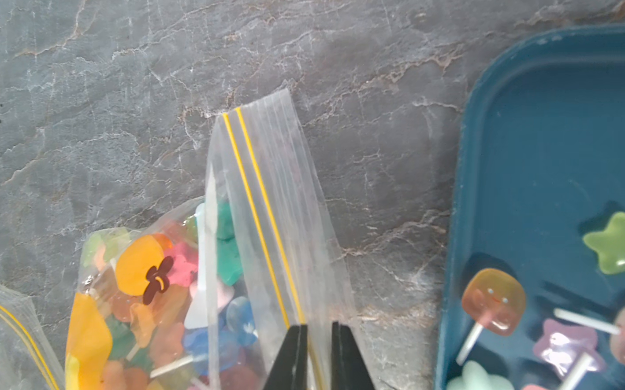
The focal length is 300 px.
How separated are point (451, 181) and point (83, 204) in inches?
9.72

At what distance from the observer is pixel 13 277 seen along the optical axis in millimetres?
246

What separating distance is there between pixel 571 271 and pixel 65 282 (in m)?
0.31

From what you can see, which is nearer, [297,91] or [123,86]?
[297,91]

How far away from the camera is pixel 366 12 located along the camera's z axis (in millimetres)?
151

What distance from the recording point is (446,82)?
0.14 m

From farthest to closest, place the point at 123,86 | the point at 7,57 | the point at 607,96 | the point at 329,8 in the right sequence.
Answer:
the point at 7,57 > the point at 123,86 > the point at 329,8 > the point at 607,96

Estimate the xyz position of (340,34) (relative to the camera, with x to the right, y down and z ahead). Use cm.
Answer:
(1.5, -8.2, 15.6)

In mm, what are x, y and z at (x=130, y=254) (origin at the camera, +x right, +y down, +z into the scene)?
(-96, 29, 159)

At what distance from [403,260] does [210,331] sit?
9.6cm

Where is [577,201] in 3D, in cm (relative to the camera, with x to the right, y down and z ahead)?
(10.8, 0.2, 11.9)

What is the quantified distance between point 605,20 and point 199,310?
217 mm

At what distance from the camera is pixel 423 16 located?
0.14m

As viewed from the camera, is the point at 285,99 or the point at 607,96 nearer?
the point at 607,96

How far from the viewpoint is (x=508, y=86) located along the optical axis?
0.417 feet

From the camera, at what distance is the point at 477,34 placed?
134 mm

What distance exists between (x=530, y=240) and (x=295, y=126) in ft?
0.40

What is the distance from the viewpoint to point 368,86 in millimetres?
151

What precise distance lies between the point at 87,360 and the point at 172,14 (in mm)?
198

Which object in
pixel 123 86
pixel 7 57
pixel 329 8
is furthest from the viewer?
pixel 7 57

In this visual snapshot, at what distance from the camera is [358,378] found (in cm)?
7.4

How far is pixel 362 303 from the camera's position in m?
0.15

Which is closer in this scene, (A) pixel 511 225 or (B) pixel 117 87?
(A) pixel 511 225
